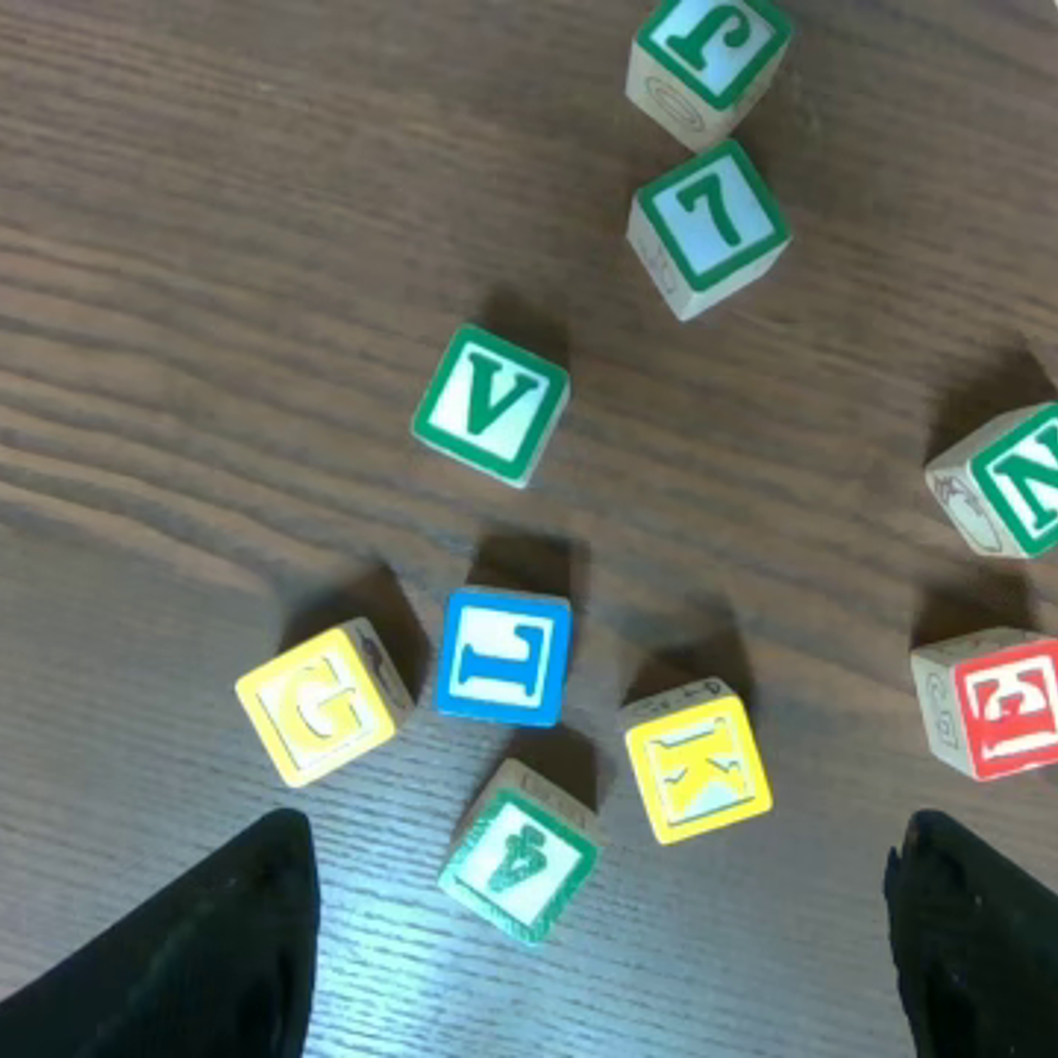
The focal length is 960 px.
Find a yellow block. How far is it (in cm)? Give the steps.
Position in the image: (692, 747)
Opposite edges: (678, 711), (717, 828)
Span in pixels = sqrt((717 - 678)^2 + (828 - 711)^2) = 123 px
Real span ≈ 3.0 cm
Distance from the camera = focal length * real span / span in pixels = 960 * 3.0 / 123 = 23.4 cm
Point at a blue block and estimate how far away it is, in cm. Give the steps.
Position in the image: (504, 665)
Opposite edges: (495, 722), (512, 591)
Span in pixels = sqrt((512 - 495)^2 + (722 - 591)^2) = 132 px
Real span ≈ 3.2 cm
Distance from the camera = focal length * real span / span in pixels = 960 * 3.2 / 132 = 23.3 cm
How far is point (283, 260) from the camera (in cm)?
26.2
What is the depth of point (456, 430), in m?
0.232
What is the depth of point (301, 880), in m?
0.094
